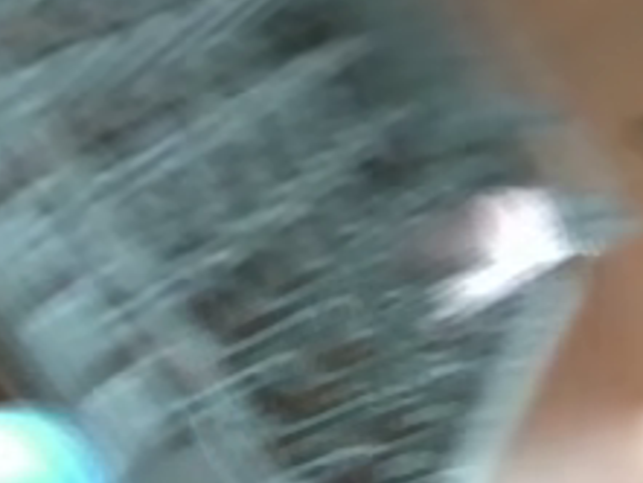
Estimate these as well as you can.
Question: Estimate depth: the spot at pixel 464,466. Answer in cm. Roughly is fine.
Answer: 57

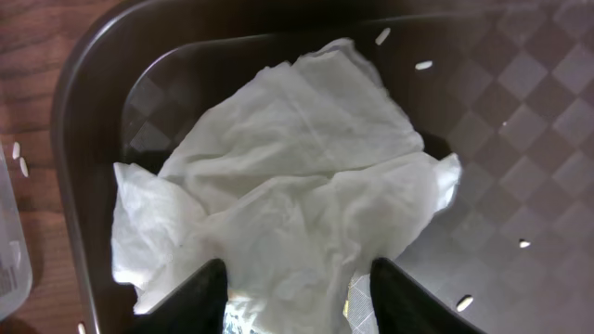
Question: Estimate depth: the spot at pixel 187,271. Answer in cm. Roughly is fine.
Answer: 9

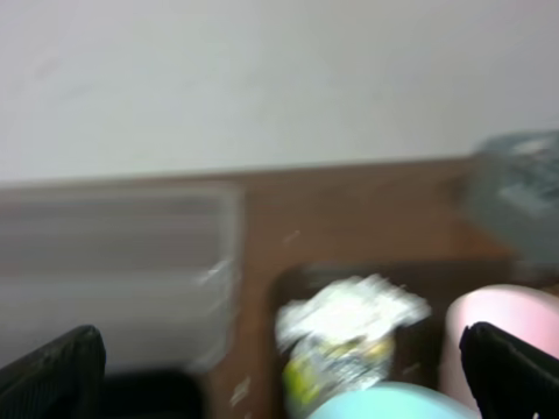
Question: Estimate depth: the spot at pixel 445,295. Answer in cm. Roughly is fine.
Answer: 36

